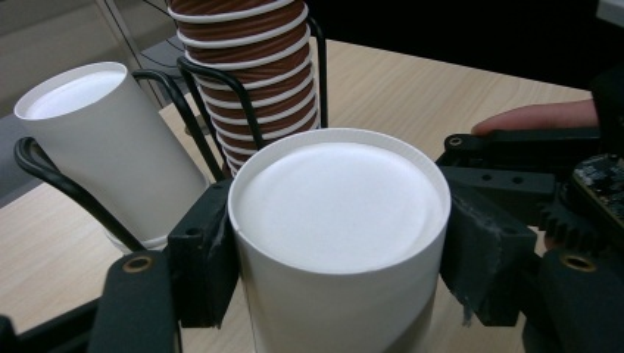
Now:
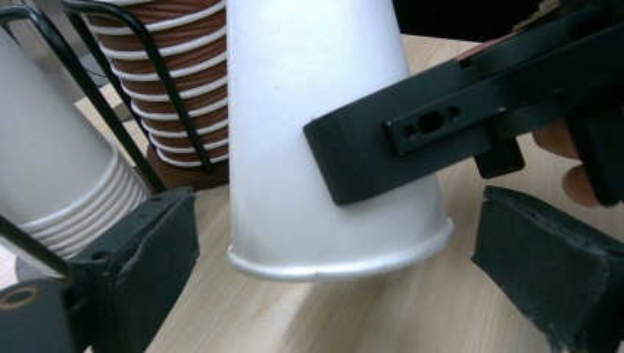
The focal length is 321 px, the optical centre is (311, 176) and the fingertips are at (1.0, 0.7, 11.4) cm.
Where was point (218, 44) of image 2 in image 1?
[297, 96]
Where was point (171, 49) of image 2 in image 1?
[260, 101]
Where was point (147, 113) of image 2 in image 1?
[225, 131]
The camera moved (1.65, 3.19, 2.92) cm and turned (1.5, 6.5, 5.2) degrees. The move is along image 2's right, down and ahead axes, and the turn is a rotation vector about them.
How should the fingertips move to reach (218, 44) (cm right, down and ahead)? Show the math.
Same point in image 1: (297, 96)
Lens distortion: small
Without the rotation = (297, 96) rotated by (-1.5, -6.5, -5.2) degrees = (254, 107)
Parallax in y = 107 - 44 = 63 px
Pixels from centre = 107 - 176 = -69 px
Depth = (focal length * move down - pixels from centre * move ahead) / parallax = (321 * 3.19 - (-69) * 2.92) / 63 = (1023.99 - (-201.48)) / 63 = 1225.47 / 63 = 19.5 cm
Right of the camera = (x - centre x) * depth / focal length = (218 - 311) * 19.5 / 321 = -5.6 cm
Down from the camera = (y - centre y) * depth / focal length = (44 - 176) * 19.5 / 321 = -8.0 cm
From the fingertips = (right, down, depth) - fingertips = (-5.6, -8.0, 19.5) - (1.0, 0.7, 11.4) = (-6.6, -8.7, 8.1) cm
Between the fingers? no
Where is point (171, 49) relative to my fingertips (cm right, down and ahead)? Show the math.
Same point in image 1: (260, 101)
Lens distortion: small
Without the rotation = (260, 101) rotated by (-1.5, -6.5, -5.2) degrees = (216, 115)
Parallax in y = 115 - 49 = 66 px
Pixels from centre = 115 - 176 = -61 px
Depth = (focal length * move down - pixels from centre * move ahead) / parallax = (321 * 3.19 - (-61) * 2.92) / 66 = (1023.99 - (-178.12)) / 66 = 1202.11 / 66 = 18.2 cm
Right of the camera = (x - centre x) * depth / focal length = (171 - 311) * 18.2 / 321 = -7.9 cm
Down from the camera = (y - centre y) * depth / focal length = (49 - 176) * 18.2 / 321 = -7.2 cm
From the fingertips = (right, down, depth) - fingertips = (-7.9, -7.2, 18.2) - (1.0, 0.7, 11.4) = (-8.9, -7.9, 6.8) cm
Between the fingers? no
